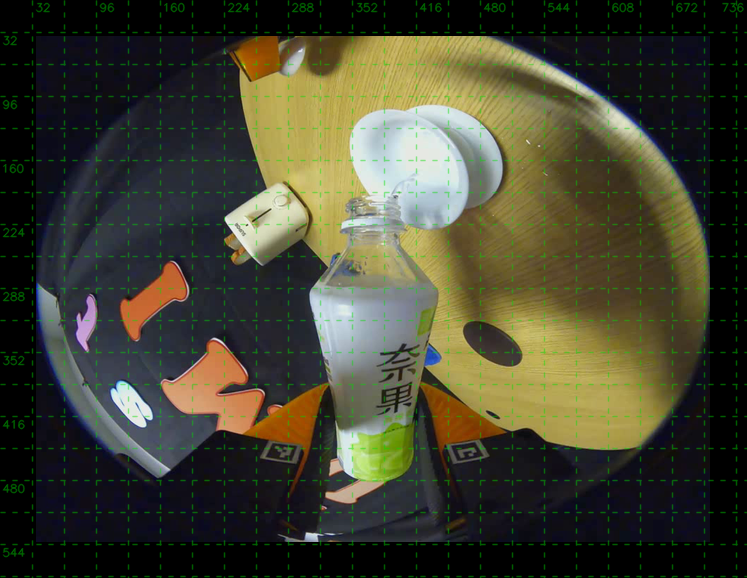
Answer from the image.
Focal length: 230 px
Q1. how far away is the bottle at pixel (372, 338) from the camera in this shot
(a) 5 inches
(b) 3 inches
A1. b

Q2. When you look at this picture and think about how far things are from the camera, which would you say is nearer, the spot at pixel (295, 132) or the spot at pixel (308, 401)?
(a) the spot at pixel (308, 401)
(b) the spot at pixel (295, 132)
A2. a

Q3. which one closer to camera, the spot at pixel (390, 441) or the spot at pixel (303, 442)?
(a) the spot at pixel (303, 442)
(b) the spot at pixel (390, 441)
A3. a

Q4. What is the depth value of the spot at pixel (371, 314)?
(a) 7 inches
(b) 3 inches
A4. b

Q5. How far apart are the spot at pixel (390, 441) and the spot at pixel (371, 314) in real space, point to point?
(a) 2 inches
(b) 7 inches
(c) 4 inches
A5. c

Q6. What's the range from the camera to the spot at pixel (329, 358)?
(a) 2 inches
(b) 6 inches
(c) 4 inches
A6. c

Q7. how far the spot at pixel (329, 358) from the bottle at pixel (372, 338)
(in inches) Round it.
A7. 1 inch

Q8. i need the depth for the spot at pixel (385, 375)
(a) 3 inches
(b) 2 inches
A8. a

